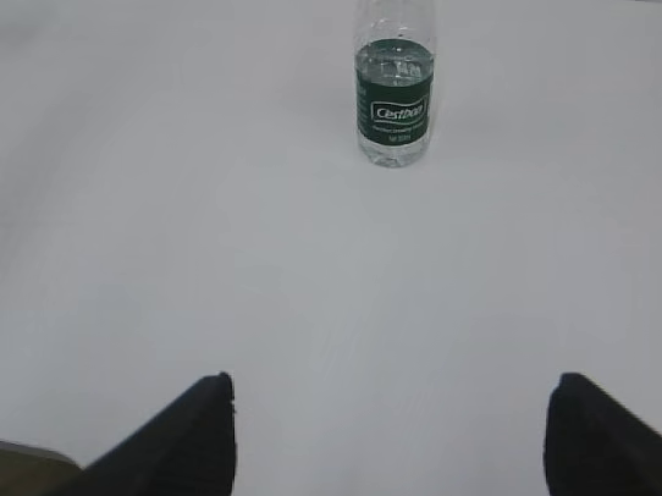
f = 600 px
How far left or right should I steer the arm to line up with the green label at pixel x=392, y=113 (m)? right 0.010 m
